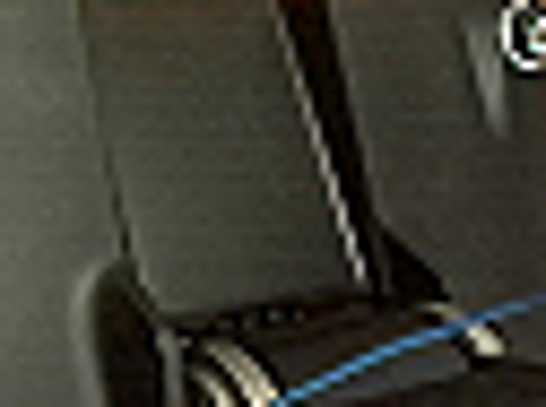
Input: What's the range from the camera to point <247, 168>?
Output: about 22.2 inches
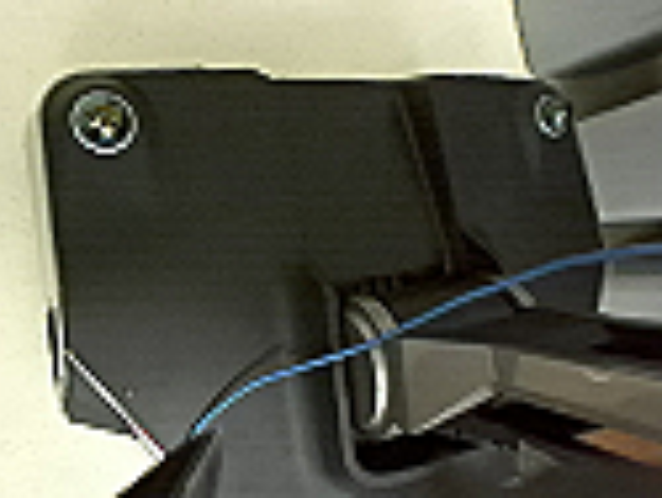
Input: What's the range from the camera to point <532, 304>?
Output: about 17.9 inches
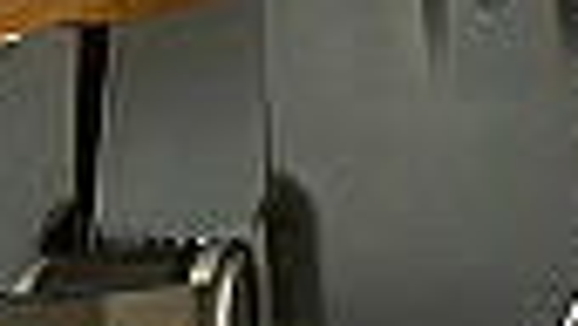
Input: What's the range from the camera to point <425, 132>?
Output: about 17.5 inches
